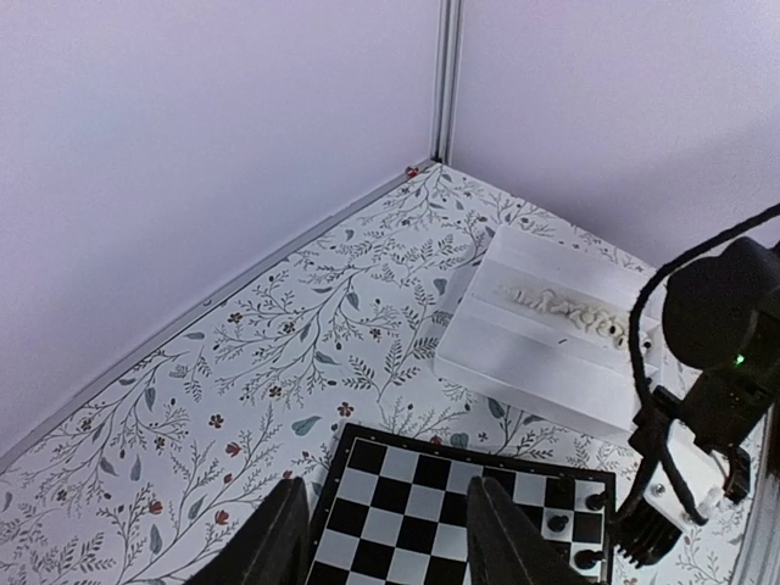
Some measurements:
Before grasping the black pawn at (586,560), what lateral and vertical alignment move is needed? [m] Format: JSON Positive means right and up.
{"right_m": 0.179, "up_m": -0.257}

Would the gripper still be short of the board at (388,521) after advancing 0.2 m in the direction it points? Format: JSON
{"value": false}

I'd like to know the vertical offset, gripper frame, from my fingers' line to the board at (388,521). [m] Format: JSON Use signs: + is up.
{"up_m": -0.241}

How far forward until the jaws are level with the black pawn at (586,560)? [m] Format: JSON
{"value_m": 0.092}

